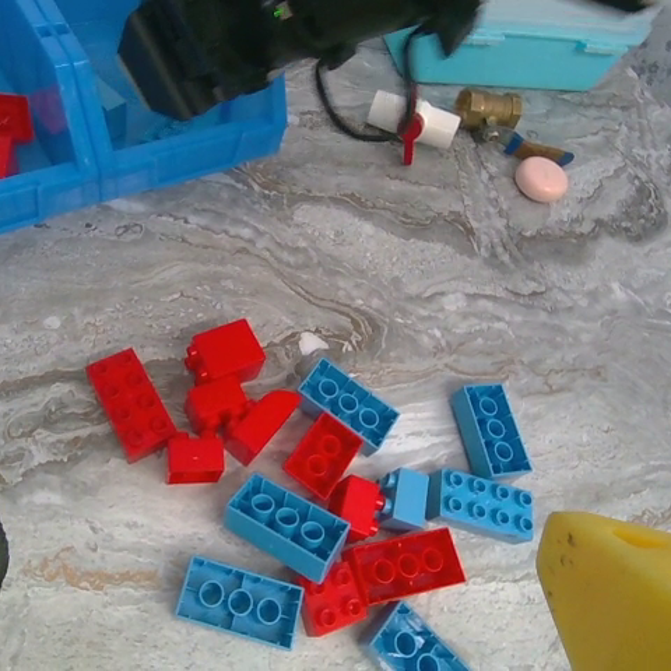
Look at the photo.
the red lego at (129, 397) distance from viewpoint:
13 inches.
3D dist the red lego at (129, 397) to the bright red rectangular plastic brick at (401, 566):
7 inches.
